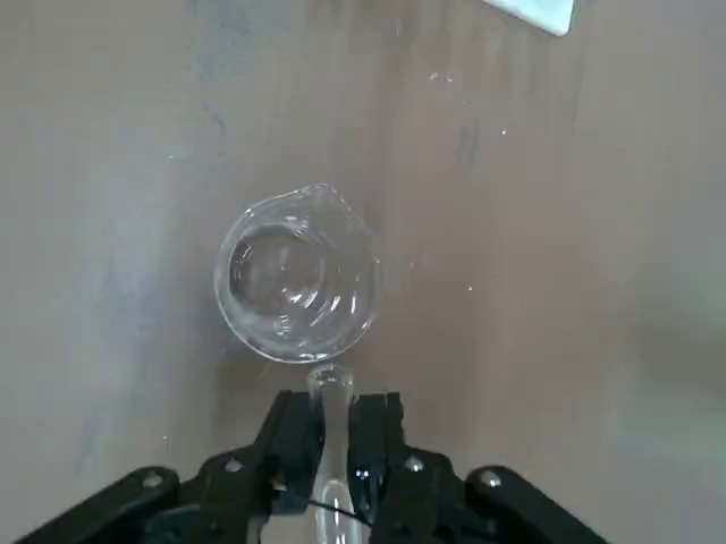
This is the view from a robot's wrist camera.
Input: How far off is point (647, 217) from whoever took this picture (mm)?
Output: The depth is 394 millimetres.
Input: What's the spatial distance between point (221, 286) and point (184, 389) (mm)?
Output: The distance is about 69 millimetres.
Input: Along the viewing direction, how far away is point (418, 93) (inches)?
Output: Roughly 13 inches.
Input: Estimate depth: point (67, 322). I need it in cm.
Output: Depth: 26 centimetres.
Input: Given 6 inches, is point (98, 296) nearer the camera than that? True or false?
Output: False.
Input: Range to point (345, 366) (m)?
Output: 0.31 metres, roughly.
